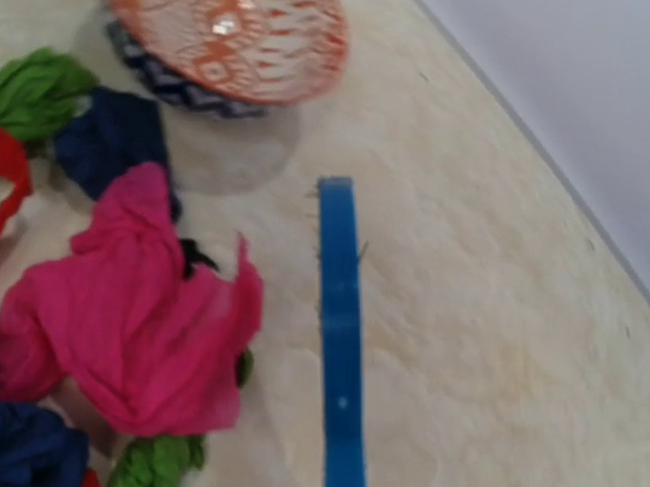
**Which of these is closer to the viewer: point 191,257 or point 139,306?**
point 139,306

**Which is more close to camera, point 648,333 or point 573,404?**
point 573,404

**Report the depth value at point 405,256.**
32.4 centimetres

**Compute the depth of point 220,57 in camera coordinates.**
29.2 centimetres

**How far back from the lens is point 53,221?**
22.6 centimetres

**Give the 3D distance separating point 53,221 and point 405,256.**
17.8 centimetres

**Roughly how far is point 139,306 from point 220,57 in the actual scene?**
14.4 centimetres

